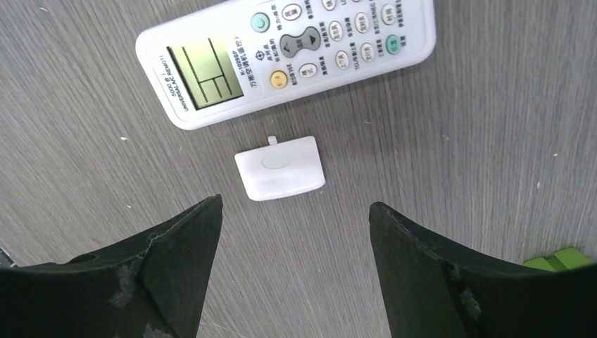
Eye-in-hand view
How far left/right must the TCP travel to sit in line with the long white remote control? Report lengths in centimetres.
=> Left 2.0 cm
How far is the long white remote control beyond where the jaws currently end, along the gripper axis?
a. 4.4 cm
b. 2.4 cm
=> a.
